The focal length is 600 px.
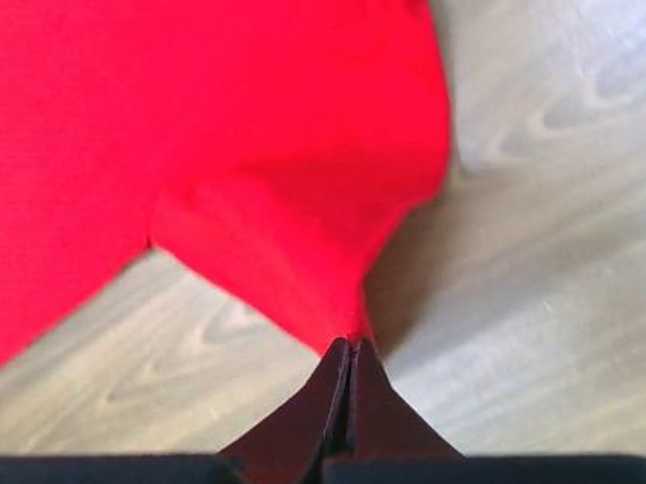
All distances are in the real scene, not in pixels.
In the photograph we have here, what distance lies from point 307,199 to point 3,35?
0.210 meters

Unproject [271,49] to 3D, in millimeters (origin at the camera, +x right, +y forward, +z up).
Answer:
(-24, 290, 90)

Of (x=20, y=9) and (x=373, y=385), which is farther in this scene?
(x=20, y=9)

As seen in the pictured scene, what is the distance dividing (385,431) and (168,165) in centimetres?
26.8

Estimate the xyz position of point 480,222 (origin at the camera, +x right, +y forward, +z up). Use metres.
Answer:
(0.070, 0.263, 0.009)

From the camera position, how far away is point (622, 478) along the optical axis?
3.1 cm

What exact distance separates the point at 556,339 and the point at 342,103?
0.145 meters

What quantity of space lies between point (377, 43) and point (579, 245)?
0.124m

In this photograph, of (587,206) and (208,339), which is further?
(208,339)

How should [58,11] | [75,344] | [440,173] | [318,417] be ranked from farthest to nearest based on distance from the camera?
[75,344], [58,11], [440,173], [318,417]

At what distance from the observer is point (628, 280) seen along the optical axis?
0.240 metres

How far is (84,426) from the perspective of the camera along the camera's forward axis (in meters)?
0.400

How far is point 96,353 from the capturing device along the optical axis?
38.2 cm

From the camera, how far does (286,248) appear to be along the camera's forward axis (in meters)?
0.291

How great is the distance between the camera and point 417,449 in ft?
0.258

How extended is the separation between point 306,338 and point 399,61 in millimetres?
141

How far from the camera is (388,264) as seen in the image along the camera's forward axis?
0.940 ft

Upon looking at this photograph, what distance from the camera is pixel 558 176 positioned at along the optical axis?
0.804ft

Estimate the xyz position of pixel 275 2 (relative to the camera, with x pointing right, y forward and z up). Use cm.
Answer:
(-2.1, 28.2, 10.9)

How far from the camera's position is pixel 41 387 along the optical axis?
1.344 feet

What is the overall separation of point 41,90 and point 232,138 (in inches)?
4.98

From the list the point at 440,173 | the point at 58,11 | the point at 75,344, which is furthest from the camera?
the point at 75,344
